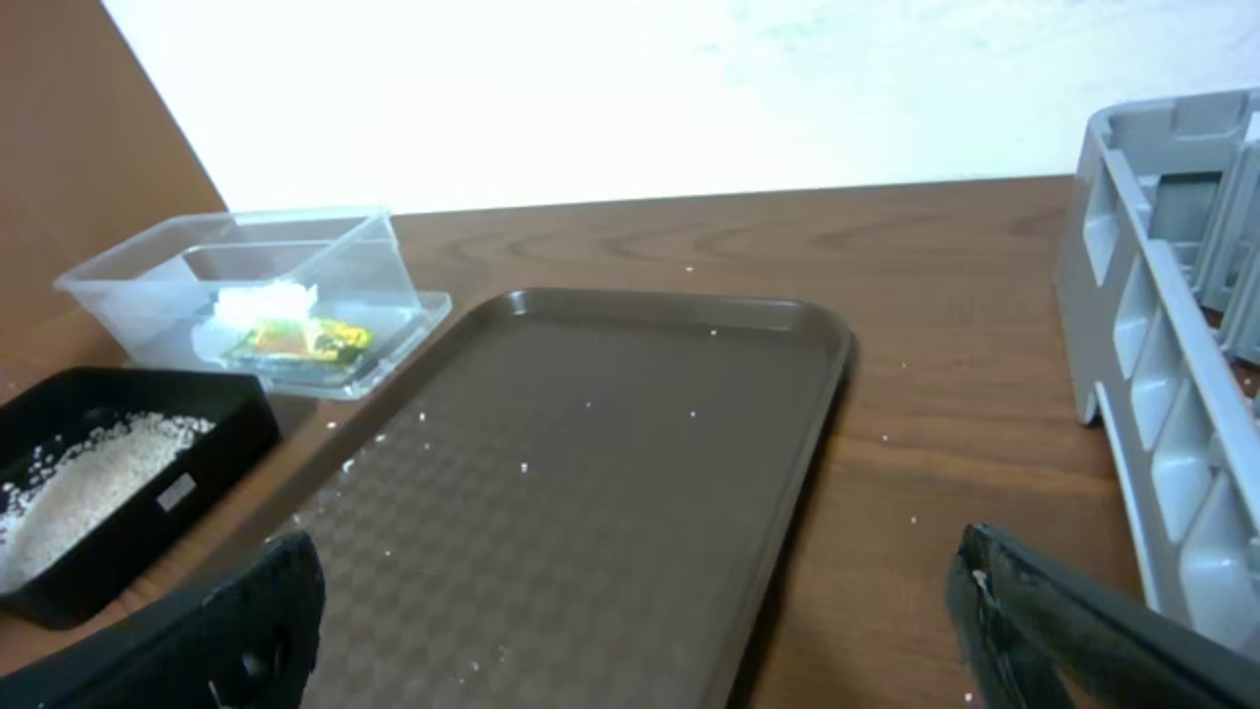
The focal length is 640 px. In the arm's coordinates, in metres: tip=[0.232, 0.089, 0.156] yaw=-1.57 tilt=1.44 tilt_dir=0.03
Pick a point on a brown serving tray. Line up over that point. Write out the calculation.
Brown serving tray: at (544, 524)
Going straight down, the gripper lands: below the image
Error right in the image ≈ -0.085 m
Error up in the image ≈ 0.169 m
Image right, in the arm's axes = (cos(yaw), sin(yaw)) = (cos(-1.57), sin(-1.57)) = (0.001, -1.000)
Image up, in the arm's axes = (-sin(yaw), cos(yaw)) = (1.000, 0.001)
Move = error right × image right + error up × image up = -0.085 × (0.001, -1.000) + 0.169 × (1.000, 0.001) = (0.169, 0.085) m
New position = tip + move = (0.232, 0.089) + (0.169, 0.085) = (0.401, 0.174) m
Length of the move = √(0.169² + 0.085²) = 0.189 m
Lined up before moving (within 0.02 m)? 0.189 ≥ 0.02, so no
